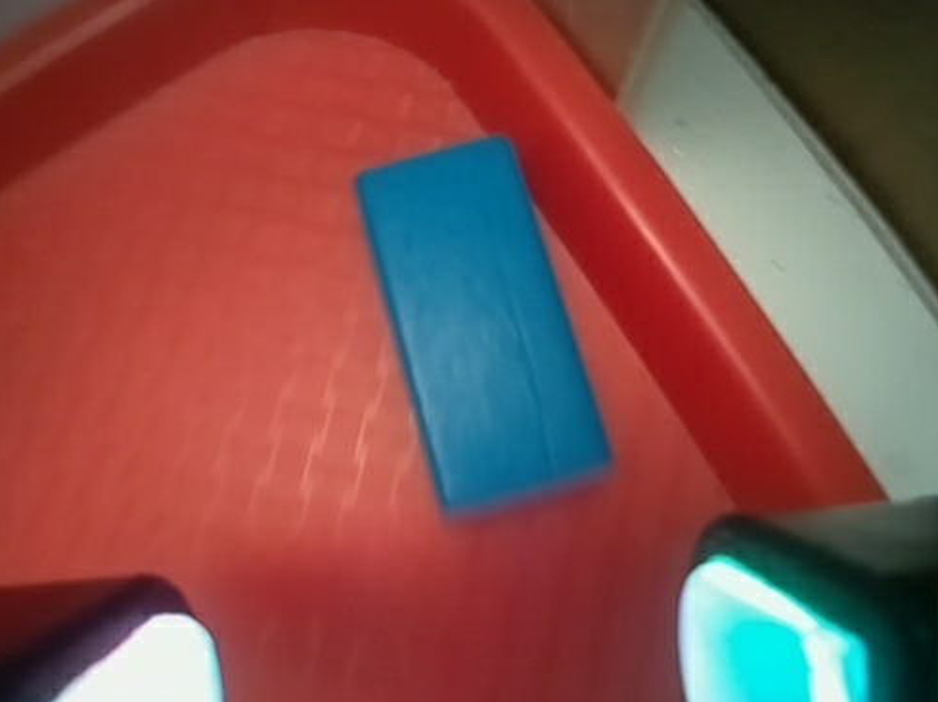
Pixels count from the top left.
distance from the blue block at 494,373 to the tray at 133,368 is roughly 7.3 cm
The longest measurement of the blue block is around 6.5 cm.
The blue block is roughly 3.0 cm across.
